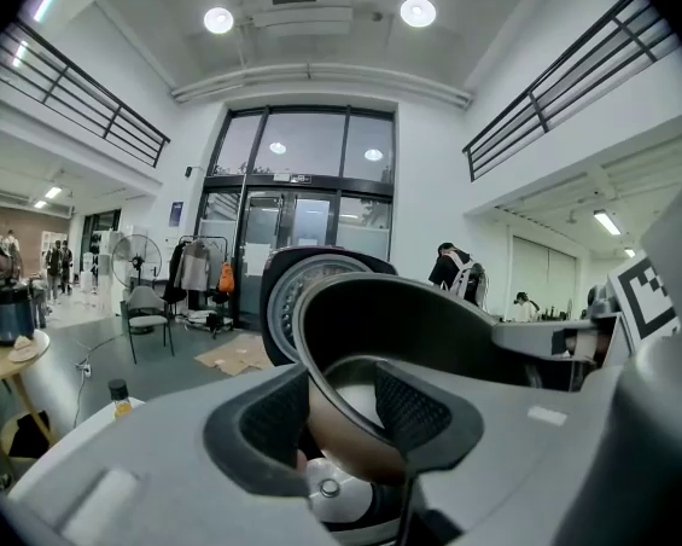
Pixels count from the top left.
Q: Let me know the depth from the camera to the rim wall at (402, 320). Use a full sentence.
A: The image puts the rim wall at (402, 320) at a depth of 0.19 metres.
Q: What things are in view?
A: A pot, a rice cooker with an open lid, a fan, a chair, a clothes rack, glass doors, railings, ceiling lights and some people are in view.
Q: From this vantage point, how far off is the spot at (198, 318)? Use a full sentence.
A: The range from the camera to the spot at (198, 318) is 2.42 metres.
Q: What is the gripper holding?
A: It is gripping the wall of a round metal pot with a dark inside.
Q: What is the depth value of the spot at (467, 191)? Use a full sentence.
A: The range from the camera to the spot at (467, 191) is 2.45 metres.
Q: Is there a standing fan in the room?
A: Yes, on the left.
